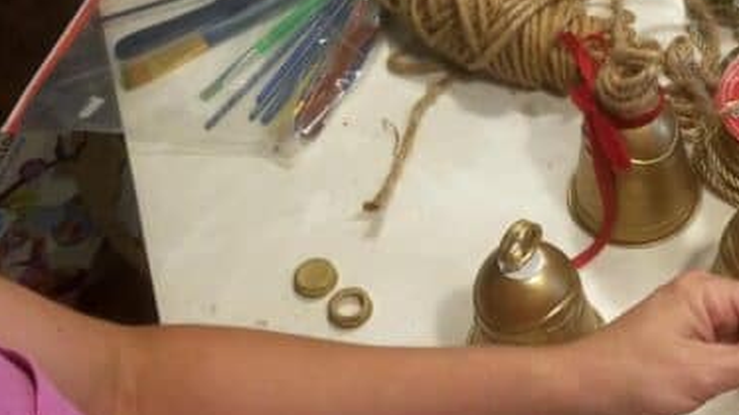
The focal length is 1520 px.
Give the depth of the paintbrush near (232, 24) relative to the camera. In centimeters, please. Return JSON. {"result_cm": 81.9}
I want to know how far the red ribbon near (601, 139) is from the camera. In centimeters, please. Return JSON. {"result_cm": 68.9}
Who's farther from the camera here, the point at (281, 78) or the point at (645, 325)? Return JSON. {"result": "point at (281, 78)"}
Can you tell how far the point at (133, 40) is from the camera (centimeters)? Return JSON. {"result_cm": 81.7}
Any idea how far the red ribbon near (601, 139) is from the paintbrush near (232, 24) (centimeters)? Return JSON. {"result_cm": 24.5}
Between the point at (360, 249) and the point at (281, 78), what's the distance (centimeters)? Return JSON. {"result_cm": 11.7}
